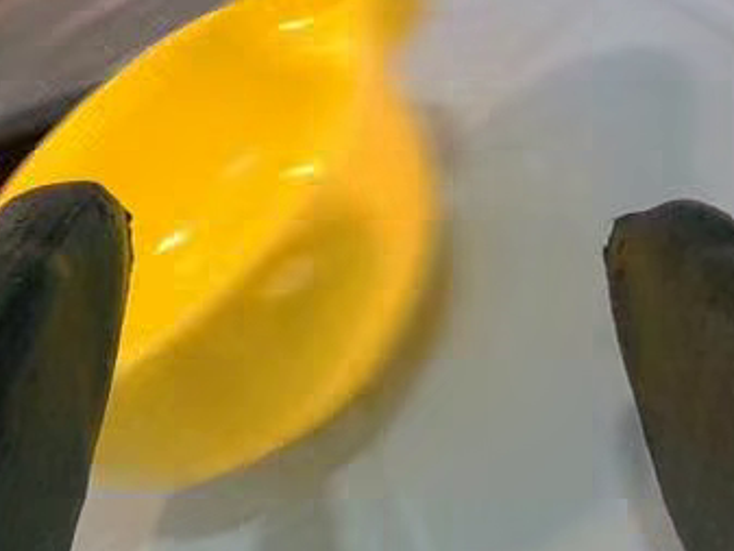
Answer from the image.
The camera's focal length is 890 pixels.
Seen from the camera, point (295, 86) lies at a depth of 20.8 centimetres.
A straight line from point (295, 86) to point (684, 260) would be 13.5 centimetres long.
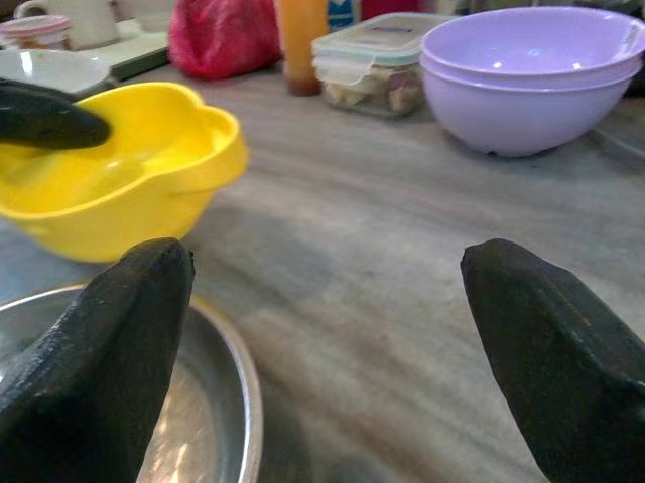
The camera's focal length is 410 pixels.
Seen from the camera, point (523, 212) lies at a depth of 23.7 centimetres.
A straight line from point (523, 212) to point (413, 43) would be 18.0 centimetres long.
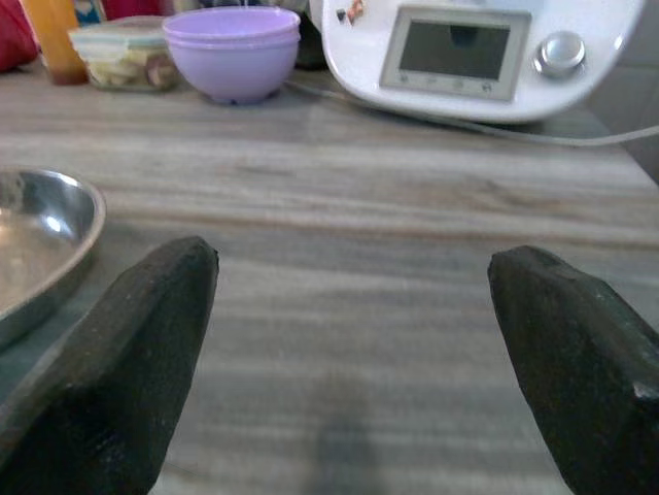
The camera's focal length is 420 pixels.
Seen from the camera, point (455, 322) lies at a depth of 19.0 centimetres.
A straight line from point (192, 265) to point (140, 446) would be 3.3 centimetres long.
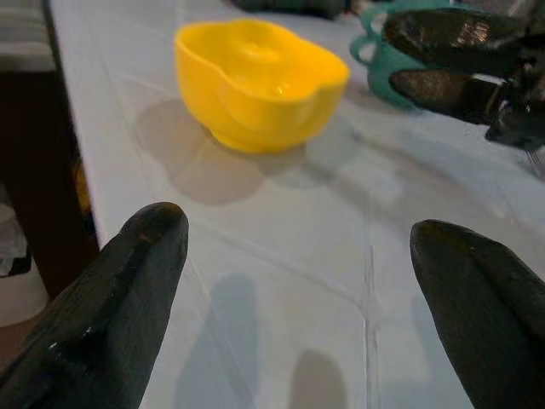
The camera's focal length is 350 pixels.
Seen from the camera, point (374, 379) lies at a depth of 12.7 centimetres.
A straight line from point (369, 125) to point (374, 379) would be 22.0 centimetres long.
